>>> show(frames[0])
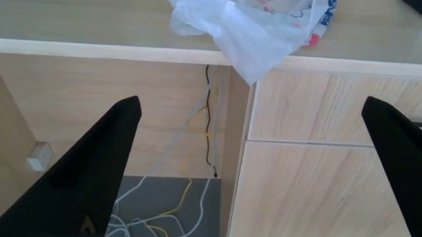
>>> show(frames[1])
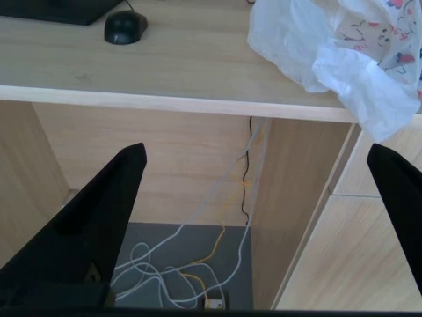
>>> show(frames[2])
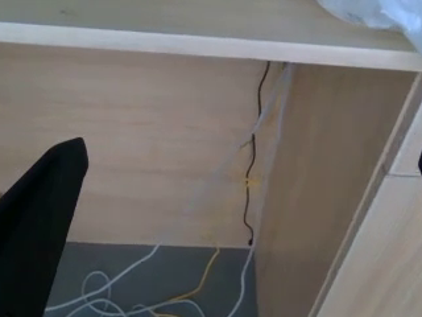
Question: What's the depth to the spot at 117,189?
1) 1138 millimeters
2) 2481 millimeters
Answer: 1

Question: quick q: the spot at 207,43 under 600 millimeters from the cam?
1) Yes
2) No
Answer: 1

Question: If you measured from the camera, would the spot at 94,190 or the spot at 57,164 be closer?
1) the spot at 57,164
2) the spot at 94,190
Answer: 1

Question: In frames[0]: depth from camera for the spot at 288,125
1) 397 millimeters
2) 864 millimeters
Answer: 1

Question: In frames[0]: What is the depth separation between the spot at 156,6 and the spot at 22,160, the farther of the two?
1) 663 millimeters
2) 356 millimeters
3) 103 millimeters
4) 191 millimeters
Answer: 1

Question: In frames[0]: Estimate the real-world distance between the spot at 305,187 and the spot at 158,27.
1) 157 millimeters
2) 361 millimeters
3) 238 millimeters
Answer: 2

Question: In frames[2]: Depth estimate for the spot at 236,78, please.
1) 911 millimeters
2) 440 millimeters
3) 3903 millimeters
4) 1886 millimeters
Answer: 1

